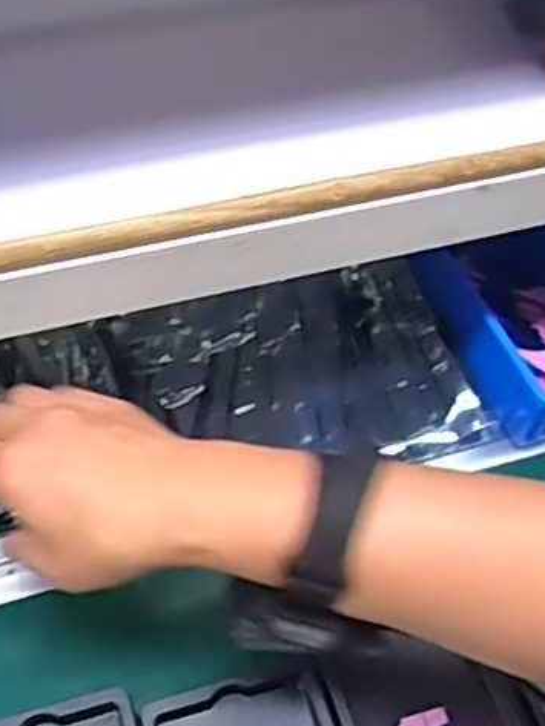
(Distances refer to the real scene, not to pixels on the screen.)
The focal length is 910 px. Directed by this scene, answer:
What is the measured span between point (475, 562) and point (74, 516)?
164 millimetres

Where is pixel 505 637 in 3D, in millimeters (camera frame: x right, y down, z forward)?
(93, 109, 378)

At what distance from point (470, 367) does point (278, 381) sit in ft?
0.440

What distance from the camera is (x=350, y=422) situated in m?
0.567

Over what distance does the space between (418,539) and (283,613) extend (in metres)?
0.073

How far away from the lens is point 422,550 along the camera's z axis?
37.0 cm

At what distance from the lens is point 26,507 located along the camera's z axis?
1.286ft

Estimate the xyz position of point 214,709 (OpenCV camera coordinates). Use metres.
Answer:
(-0.032, 0.183, 0.496)

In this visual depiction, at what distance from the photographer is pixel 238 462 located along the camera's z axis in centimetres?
39.5

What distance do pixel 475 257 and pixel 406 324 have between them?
99 mm

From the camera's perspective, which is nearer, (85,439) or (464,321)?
(85,439)

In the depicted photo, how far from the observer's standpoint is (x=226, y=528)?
376 mm

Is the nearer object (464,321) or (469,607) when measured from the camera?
(469,607)

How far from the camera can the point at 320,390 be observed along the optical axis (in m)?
0.580

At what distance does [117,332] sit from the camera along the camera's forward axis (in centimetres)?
61.6

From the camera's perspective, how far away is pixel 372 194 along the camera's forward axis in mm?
418

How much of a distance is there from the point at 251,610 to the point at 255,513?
5.6 cm

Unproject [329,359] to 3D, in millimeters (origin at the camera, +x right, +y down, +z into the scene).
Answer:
(36, -3, 593)

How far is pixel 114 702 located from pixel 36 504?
5.44 inches

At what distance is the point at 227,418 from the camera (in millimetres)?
573
